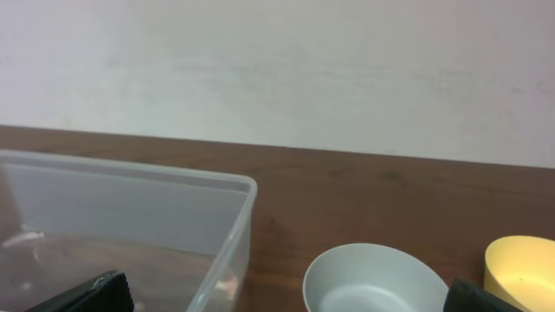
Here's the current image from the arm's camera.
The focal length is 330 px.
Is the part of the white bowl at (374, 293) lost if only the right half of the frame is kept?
No
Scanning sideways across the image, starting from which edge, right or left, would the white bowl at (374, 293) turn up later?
Left
